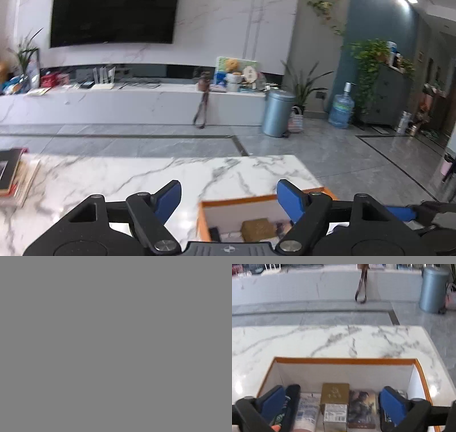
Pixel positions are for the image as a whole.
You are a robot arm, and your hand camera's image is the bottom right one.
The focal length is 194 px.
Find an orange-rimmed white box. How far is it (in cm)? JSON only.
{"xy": [347, 360], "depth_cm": 37.6}
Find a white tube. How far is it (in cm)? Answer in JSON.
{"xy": [308, 413], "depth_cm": 37.6}
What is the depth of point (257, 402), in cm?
9.2
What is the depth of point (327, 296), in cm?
184.1
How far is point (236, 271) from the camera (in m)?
1.94
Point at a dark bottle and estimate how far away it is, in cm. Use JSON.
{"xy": [291, 401], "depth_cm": 39.1}
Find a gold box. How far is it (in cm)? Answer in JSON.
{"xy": [335, 393], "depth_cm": 39.1}
